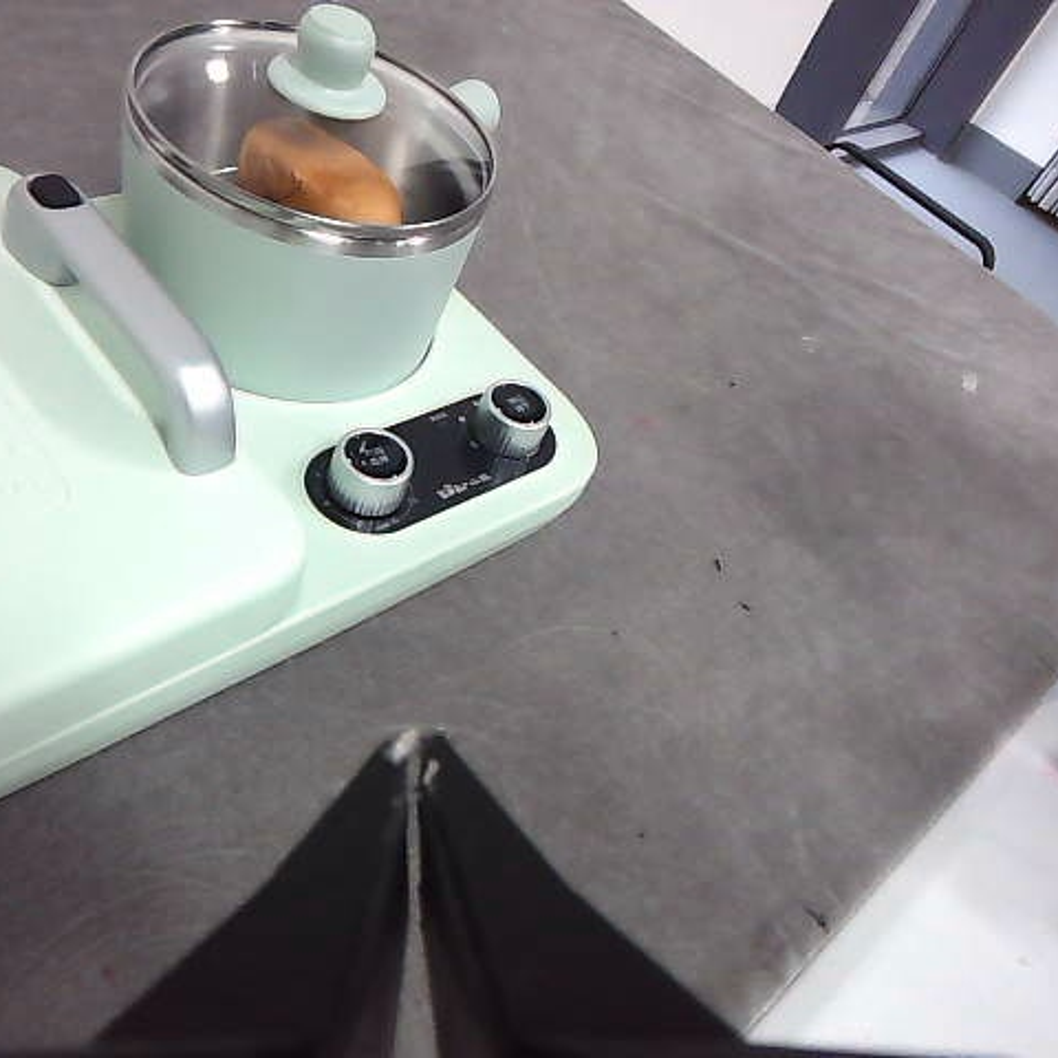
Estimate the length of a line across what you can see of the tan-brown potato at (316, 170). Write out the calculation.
Real size ≈ 7.5 cm
Endpoints: (241, 141), (403, 204)
Size in the image = √((403 − 241)² + (204 − 141)²) = 174 px
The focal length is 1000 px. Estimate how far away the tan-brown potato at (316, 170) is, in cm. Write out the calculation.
Distance from the camera = focal length × real size / size in the image = 1000 × 7.5 / 174 = 43.1 cm
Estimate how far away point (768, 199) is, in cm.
83.0
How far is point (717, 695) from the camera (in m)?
0.475
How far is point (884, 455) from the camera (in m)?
0.641
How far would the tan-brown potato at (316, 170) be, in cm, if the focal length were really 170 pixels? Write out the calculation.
Distance from the camera = focal length × real size / size in the image = 170 × 7.5 / 174 = 7.3 cm
